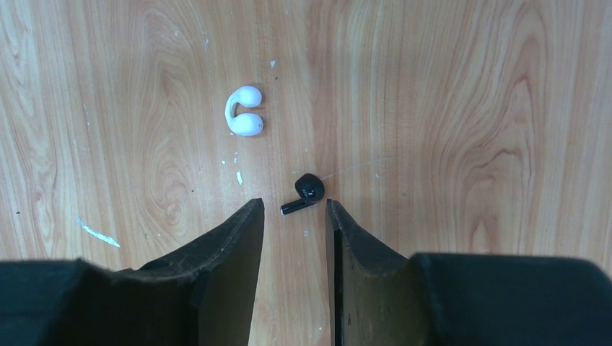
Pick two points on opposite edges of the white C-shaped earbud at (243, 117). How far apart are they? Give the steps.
True size ≈ 2.7 cm
Edge pixels: (242, 87), (245, 136)
Size in pixels = √((245 - 242)² + (136 - 87)²) = 49 px
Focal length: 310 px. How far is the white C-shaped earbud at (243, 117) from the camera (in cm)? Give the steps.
Distance from the camera = focal length · true size / size in pixels = 310 · 2.7 / 49 = 17.1 cm
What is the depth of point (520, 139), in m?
0.175
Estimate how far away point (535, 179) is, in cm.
17.9
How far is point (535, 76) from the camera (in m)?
0.168
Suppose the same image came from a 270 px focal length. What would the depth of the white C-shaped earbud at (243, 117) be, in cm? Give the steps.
Distance from the camera = focal length · true size / size in pixels = 270 · 2.7 / 49 = 14.9 cm
